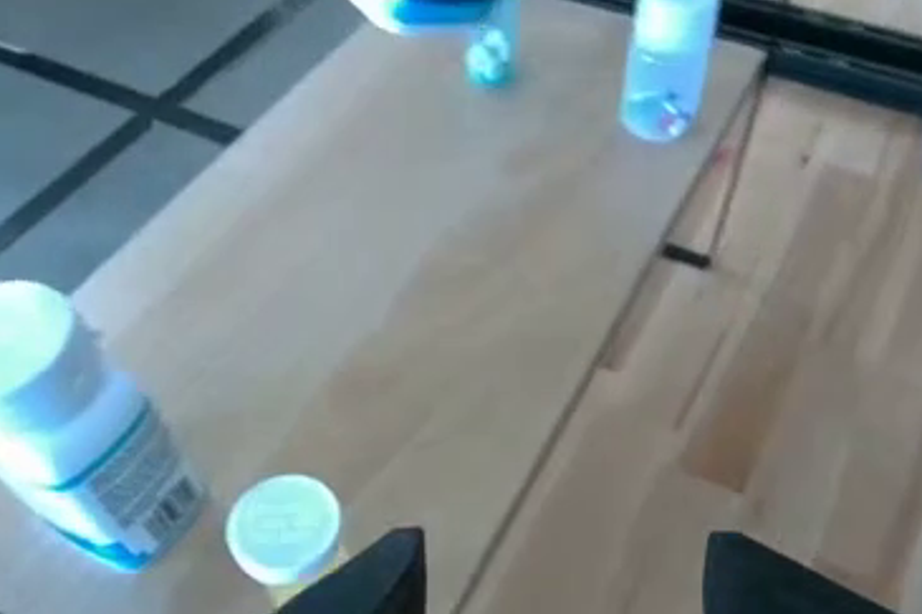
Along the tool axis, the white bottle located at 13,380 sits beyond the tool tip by 8.3 centimetres.
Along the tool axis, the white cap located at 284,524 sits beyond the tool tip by 7.4 centimetres.
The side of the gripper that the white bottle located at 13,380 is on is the left.
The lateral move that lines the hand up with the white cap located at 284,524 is 6.2 centimetres to the left.
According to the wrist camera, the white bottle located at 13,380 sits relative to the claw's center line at 0.2 centimetres up.
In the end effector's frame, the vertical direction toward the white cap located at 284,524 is down.
